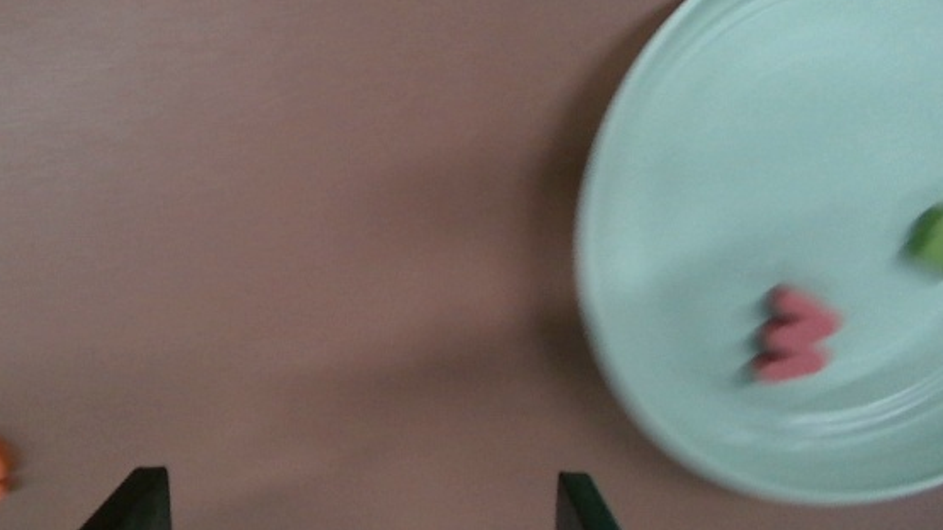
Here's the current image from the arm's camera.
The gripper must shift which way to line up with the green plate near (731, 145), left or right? right
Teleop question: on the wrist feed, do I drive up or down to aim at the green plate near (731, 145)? up
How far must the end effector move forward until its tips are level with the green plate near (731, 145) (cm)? 7.2 centimetres
